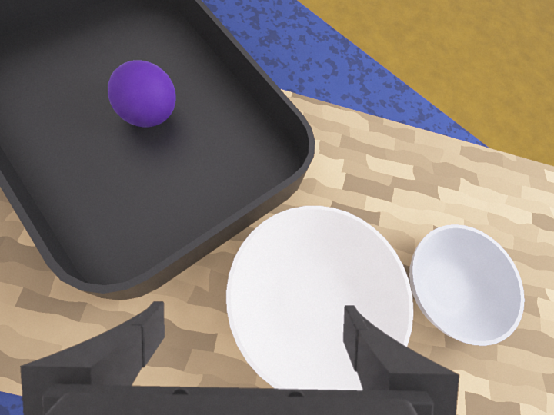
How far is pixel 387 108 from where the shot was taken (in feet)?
1.258

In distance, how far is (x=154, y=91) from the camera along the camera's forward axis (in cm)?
28.2

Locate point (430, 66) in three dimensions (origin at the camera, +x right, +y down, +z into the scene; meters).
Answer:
(0.669, -0.616, 1.474)

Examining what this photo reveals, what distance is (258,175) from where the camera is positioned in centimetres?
32.3

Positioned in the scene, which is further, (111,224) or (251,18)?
(251,18)

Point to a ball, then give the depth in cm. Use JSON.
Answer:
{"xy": [141, 93], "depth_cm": 27.8}

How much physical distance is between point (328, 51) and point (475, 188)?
8.94 inches

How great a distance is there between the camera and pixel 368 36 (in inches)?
58.43

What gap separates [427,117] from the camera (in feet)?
1.271

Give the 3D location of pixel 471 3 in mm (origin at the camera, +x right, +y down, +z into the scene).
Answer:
(966, -1016, 1681)

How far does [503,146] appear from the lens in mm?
1368

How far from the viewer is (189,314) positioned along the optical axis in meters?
0.272

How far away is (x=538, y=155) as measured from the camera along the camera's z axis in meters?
1.379

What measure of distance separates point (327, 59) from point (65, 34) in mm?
282

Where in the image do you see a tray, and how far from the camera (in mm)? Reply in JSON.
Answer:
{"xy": [125, 174], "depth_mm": 304}

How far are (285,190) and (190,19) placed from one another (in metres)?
0.235

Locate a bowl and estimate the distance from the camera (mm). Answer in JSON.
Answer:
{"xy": [310, 294], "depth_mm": 288}

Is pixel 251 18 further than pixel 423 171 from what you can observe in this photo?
Yes

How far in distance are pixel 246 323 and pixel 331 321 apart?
74mm

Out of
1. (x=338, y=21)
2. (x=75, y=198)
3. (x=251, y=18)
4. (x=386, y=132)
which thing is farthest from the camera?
(x=338, y=21)
